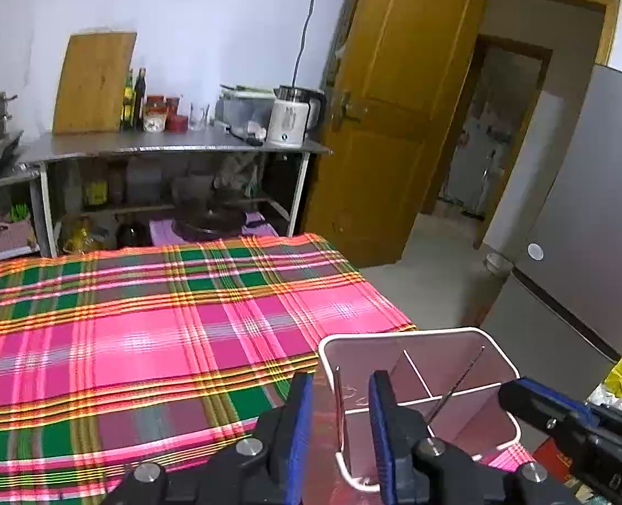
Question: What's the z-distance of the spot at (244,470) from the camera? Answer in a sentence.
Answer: The distance between the lens and the spot at (244,470) is 2.6 in.

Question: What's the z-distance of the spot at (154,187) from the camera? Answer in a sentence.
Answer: The distance between the lens and the spot at (154,187) is 53.3 in.

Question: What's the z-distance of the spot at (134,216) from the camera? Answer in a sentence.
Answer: The distance between the lens and the spot at (134,216) is 54.7 in.

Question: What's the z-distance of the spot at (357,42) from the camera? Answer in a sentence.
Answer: The distance between the lens and the spot at (357,42) is 48.8 in.

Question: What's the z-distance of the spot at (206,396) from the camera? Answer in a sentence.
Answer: The distance between the lens and the spot at (206,396) is 11.7 in.

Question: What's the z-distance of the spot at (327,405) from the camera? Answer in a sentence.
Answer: The distance between the lens and the spot at (327,405) is 7.1 in.

